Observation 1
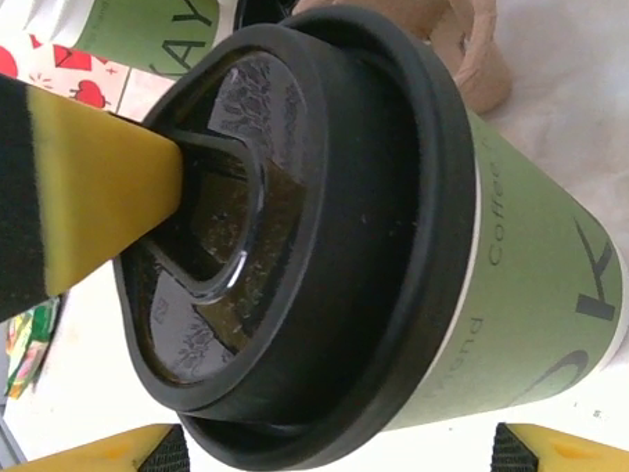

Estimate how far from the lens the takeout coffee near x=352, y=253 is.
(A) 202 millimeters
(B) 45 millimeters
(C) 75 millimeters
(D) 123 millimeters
C

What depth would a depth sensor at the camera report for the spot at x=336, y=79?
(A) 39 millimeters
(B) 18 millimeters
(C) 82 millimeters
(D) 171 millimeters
C

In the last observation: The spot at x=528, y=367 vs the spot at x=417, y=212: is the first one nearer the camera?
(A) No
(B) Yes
A

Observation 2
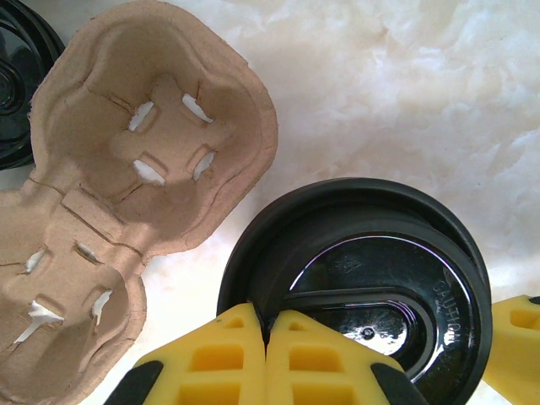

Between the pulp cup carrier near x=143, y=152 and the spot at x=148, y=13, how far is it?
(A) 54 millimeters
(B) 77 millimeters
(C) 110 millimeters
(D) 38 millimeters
B

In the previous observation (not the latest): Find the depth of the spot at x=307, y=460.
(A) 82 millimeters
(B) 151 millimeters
A

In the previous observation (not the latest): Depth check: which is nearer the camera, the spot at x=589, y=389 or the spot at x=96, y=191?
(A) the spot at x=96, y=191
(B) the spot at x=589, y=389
A

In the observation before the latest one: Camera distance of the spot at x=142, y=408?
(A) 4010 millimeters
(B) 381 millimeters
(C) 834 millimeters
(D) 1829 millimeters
B

